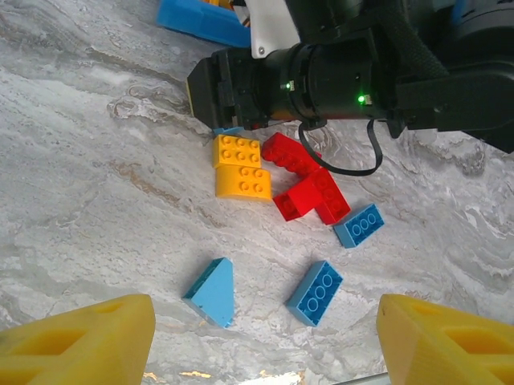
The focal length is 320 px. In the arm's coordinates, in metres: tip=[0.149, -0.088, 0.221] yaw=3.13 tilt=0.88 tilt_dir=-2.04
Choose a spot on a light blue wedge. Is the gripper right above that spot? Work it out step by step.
Light blue wedge: at (213, 291)
Where the gripper would land: (149, 301)
Gap right in the picture ≈ 0.046 m
Gap up in the picture ≈ 0.010 m
Picture right, in the arm's axes = (cos(yaw), sin(yaw)) = (cos(3.13), sin(3.13)) = (-1.000, 0.012)
Picture up, in the arm's axes = (-sin(yaw), cos(yaw)) = (-0.012, -1.000)
Move = gap right · picture right + gap up · picture up = 0.046 · (-1.000, 0.012) + 0.010 · (-0.012, -1.000) = (-0.046, -0.009) m
New position = tip + move = (0.149, -0.088) + (-0.046, -0.009) = (0.103, -0.097) m
Distance to move = √((-0.046)² + (-0.009)²) = 0.047 m
Lined up (within 0.02 m)? 0.047 ≥ 0.02, so no
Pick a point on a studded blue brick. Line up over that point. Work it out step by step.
Studded blue brick: at (359, 225)
Where the gripper would land: (149, 301)
Gap right in the picture ≈ 0.233 m
Gap up in the picture ≈ 0.088 m
Picture right, in the arm's axes = (cos(yaw), sin(yaw)) = (cos(3.13), sin(3.13)) = (-1.000, 0.012)
Picture up, in the arm's axes = (-sin(yaw), cos(yaw)) = (-0.012, -1.000)
Move = gap right · picture right + gap up · picture up = 0.233 · (-1.000, 0.012) + 0.088 · (-0.012, -1.000) = (-0.234, -0.085) m
New position = tip + move = (0.149, -0.088) + (-0.234, -0.085) = (-0.085, -0.173) m
Distance to move = √((-0.234)² + (-0.085)²) = 0.249 m
Lined up to begin with (within 0.02 m)? 0.249 ≥ 0.02, so no
